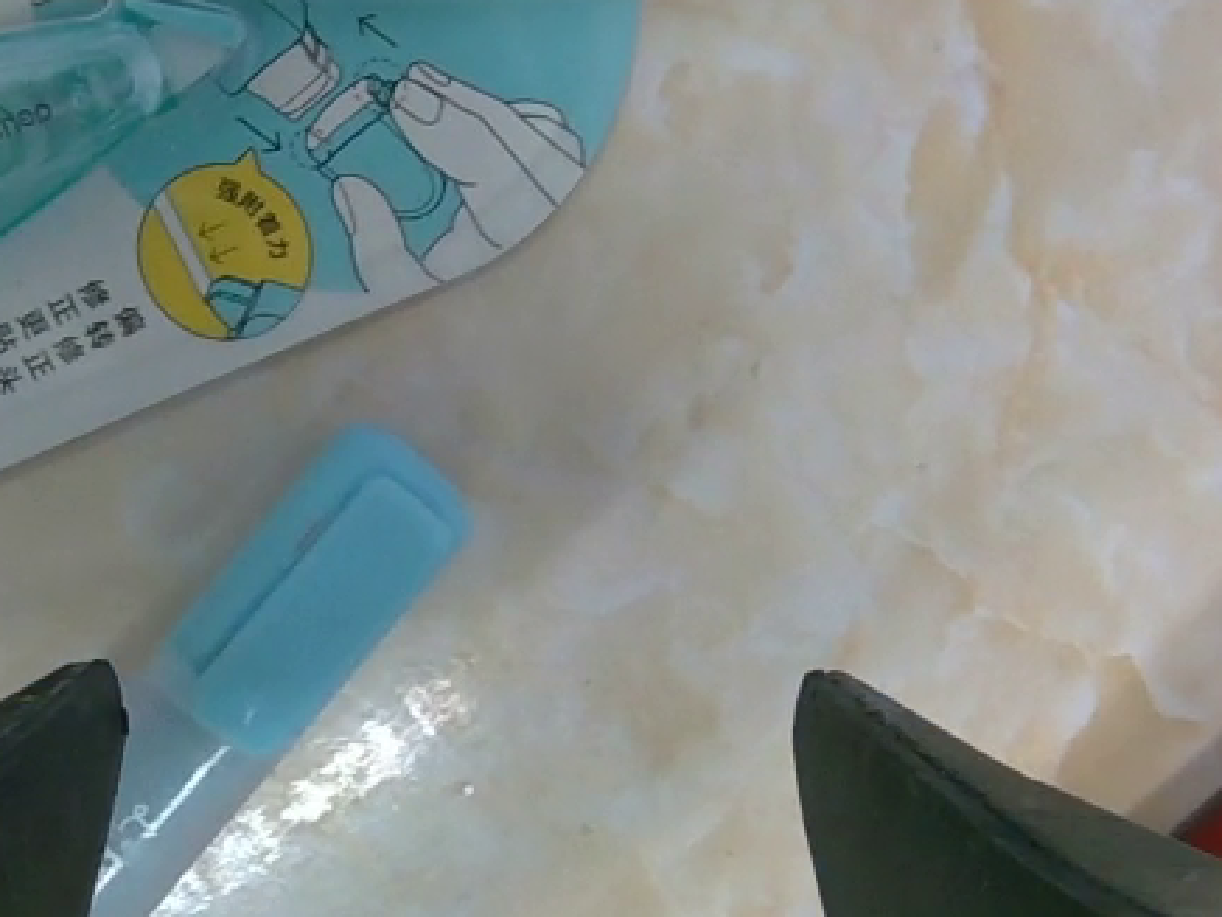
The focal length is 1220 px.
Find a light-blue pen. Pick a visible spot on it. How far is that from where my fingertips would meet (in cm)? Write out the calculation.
Where the fingertips would meet: at (449, 704), depth ≈ 14.9 cm
Light-blue pen: at (323, 576), depth ≈ 16.3 cm
Ahead = object depth − fingertip depth = 16.3 − 14.9 = 1.4 cm
Right of the fingertips ≈ -1.7 cm
Down from the fingertips ≈ -1.5 cm
Straight-line distance = √(ahead² + right² + down²) = √(1.4² + (-1.7)² + (-1.5)²) = 2.7 cm
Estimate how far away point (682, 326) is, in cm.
18.0
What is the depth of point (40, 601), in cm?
16.6
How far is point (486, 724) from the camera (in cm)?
18.9
